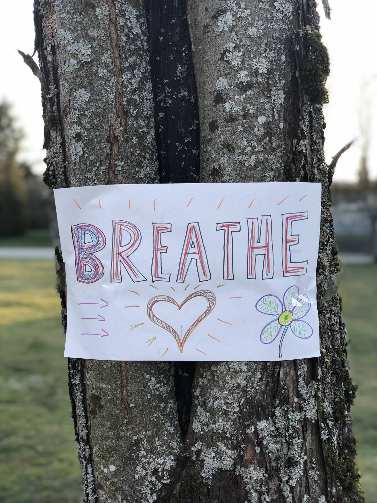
Prompt: Work out how long the white paper sign is. (Unit: mm)
Response: 265 mm

